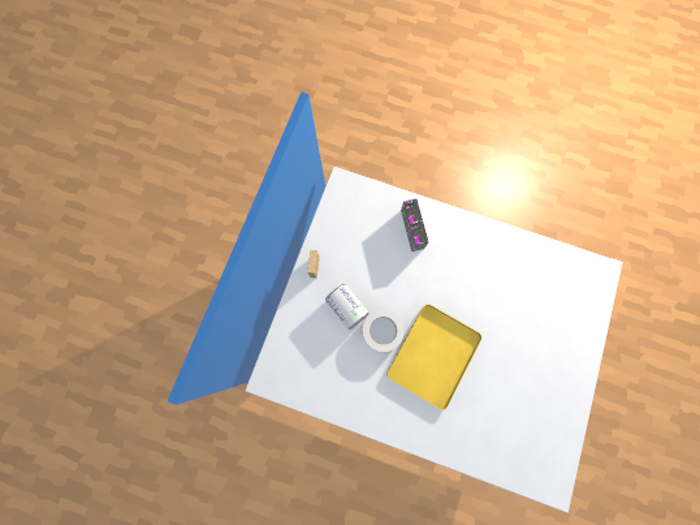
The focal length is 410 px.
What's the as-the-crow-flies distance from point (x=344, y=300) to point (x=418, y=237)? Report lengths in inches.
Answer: Approx. 10.6 inches
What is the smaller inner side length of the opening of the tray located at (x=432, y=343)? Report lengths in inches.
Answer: Approx. 7.1 inches
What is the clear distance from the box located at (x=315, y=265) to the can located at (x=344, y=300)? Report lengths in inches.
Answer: Approx. 2.7 inches
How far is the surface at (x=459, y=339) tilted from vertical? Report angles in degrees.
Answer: Approx. 90°
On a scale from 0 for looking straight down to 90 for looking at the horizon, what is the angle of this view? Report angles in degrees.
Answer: Approx. 12°
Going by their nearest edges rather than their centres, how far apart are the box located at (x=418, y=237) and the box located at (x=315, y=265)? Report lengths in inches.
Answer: Approx. 10.6 inches
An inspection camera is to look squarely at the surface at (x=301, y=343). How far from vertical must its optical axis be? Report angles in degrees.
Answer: Approx. 0°
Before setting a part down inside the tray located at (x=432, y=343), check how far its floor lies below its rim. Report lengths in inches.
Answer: Approx. 0.8 inches
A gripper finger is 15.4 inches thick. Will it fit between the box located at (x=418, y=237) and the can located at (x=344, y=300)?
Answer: Nope
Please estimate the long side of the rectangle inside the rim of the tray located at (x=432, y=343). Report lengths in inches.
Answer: Approx. 9.1 inches
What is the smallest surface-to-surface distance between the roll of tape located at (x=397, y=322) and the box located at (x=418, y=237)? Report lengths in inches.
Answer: Approx. 7.6 inches
